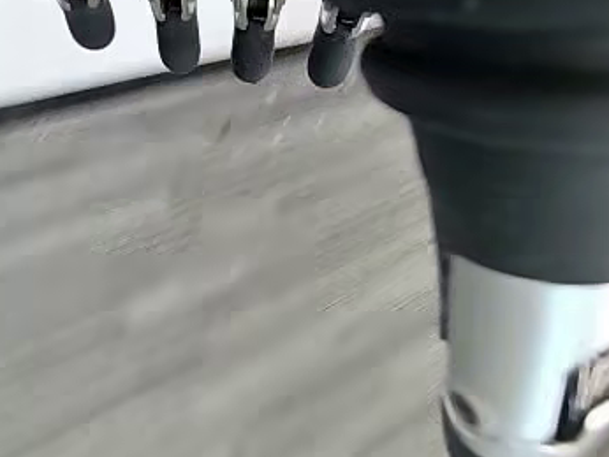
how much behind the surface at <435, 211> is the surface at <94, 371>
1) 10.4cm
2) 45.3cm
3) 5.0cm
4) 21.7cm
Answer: 2)
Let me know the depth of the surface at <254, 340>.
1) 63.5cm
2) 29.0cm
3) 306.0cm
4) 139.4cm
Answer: 1)
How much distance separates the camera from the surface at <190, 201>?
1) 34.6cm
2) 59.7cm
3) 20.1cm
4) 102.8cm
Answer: 2)
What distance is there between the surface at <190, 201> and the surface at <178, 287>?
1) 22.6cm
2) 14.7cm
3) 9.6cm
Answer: 3)
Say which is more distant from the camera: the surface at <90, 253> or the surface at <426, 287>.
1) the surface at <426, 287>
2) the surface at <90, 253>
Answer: 1)
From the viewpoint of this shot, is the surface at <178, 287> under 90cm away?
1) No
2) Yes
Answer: 2)
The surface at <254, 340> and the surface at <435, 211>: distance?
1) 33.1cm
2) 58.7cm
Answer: 2)
